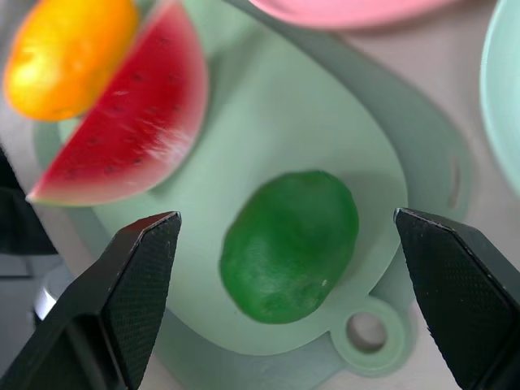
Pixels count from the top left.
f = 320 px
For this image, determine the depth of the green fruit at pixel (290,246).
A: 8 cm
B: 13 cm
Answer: B
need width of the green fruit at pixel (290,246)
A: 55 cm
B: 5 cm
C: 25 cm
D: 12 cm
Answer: B
